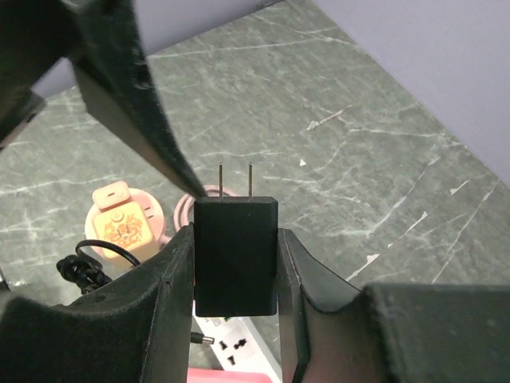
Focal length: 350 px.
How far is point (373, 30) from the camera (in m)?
0.655
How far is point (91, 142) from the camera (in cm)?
53.4
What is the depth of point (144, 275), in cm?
9.1
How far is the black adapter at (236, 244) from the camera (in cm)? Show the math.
True size ≈ 4.9 cm
Endpoints: (236, 197), (236, 315)
Size in the image = 315 - 197 = 118 px
Distance from the camera = focal length · true size / size in the image = 350 · 4.9 / 118 = 14.5 cm
